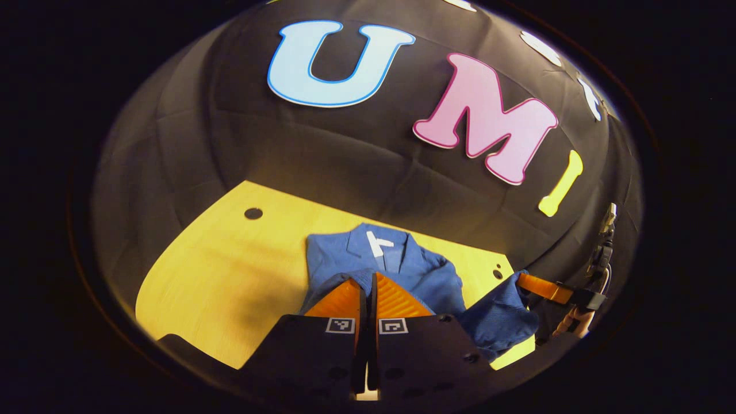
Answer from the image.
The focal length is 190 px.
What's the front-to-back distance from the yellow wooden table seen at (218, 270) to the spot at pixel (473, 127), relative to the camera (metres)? 0.053 m farther.
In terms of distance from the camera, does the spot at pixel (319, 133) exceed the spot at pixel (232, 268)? yes
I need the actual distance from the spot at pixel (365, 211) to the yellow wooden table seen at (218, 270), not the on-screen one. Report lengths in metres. 0.443 m
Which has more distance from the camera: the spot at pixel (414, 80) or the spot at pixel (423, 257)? The spot at pixel (423, 257) lies farther out.
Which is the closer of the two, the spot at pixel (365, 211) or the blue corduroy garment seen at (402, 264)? The blue corduroy garment seen at (402, 264) sits closer.
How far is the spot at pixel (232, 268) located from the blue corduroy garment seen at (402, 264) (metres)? About 0.404 m, straight-line.
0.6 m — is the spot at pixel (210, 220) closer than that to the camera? yes
